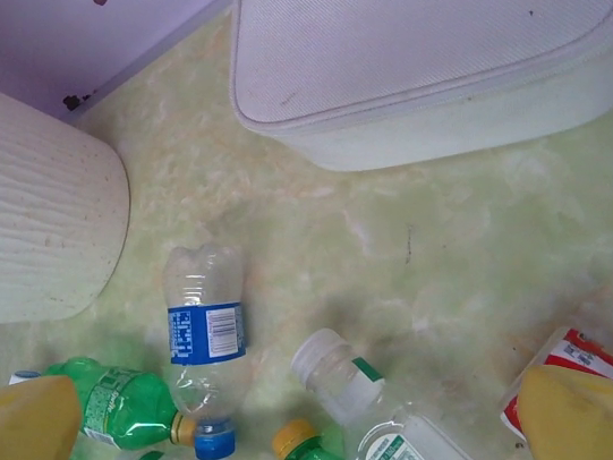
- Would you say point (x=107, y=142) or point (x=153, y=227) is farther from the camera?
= point (x=107, y=142)
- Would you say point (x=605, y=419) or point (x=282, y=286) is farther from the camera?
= point (x=282, y=286)
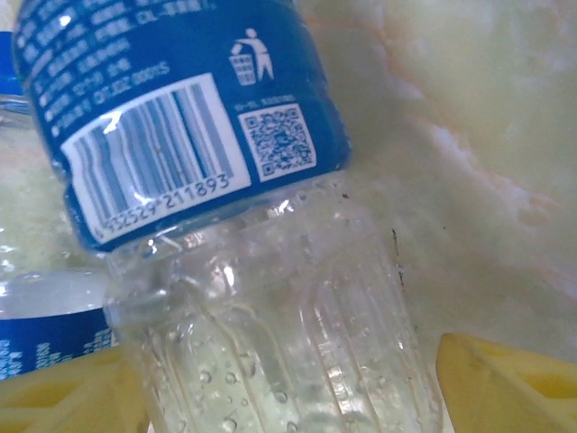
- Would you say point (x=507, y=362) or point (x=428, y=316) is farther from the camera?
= point (x=428, y=316)
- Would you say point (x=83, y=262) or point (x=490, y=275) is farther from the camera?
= point (x=83, y=262)
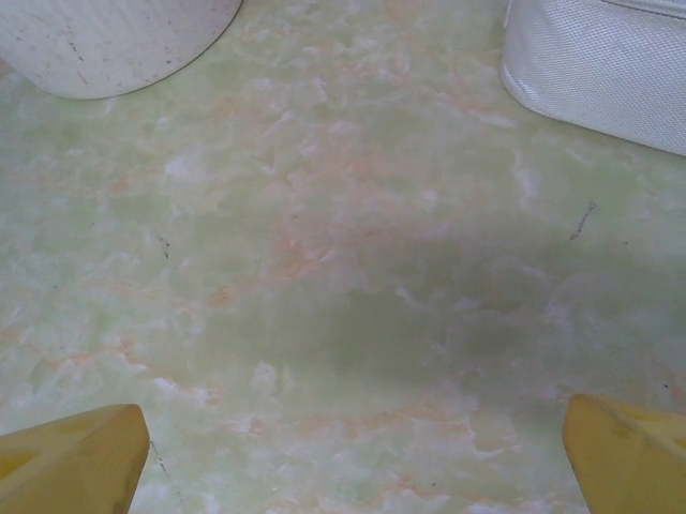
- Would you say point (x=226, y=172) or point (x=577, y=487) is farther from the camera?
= point (x=226, y=172)
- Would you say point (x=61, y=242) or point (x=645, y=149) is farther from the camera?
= point (x=61, y=242)
